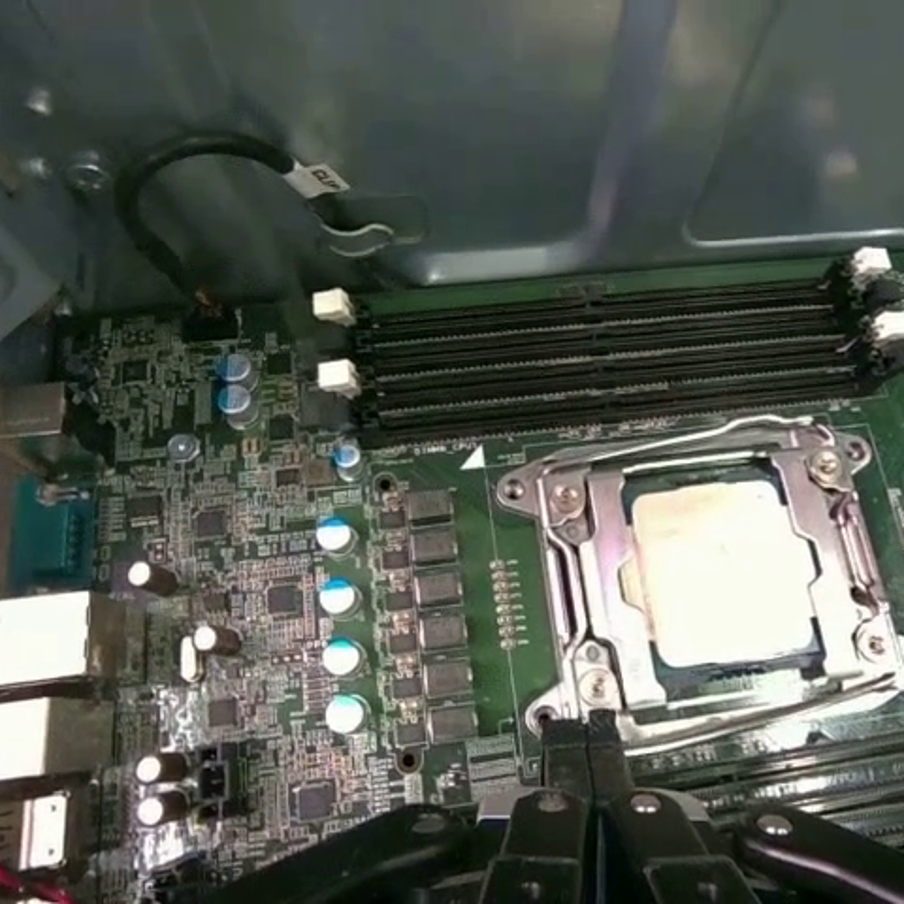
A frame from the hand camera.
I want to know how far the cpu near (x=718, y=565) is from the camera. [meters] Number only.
0.182
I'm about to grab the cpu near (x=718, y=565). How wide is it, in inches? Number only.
1.8
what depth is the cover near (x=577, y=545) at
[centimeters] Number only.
18.6
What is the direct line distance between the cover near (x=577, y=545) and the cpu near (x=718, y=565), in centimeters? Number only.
3.5
